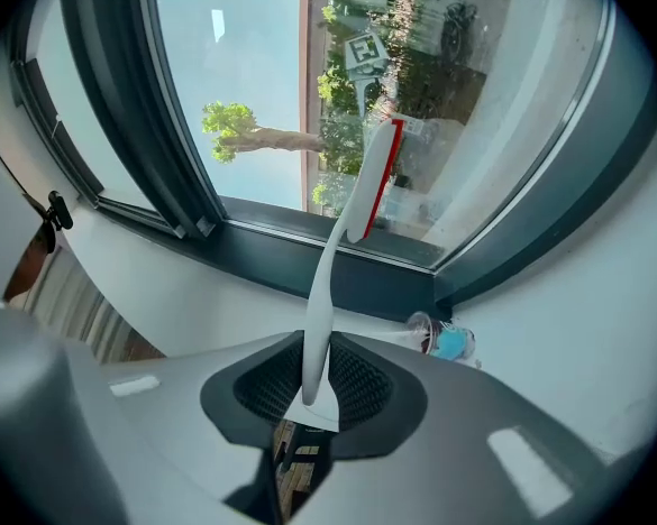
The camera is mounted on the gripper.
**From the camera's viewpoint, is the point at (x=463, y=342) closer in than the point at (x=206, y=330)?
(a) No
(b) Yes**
b

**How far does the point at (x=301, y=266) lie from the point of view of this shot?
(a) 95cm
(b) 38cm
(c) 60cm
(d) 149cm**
b

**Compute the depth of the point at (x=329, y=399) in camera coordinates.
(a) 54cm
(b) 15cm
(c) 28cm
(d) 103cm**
c

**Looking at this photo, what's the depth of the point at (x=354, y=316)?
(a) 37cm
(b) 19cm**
a

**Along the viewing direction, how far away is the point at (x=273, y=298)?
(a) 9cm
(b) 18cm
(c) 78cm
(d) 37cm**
d

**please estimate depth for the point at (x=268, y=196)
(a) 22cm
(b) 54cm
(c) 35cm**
c

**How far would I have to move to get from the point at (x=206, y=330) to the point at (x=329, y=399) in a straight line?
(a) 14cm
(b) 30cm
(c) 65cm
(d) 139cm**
b

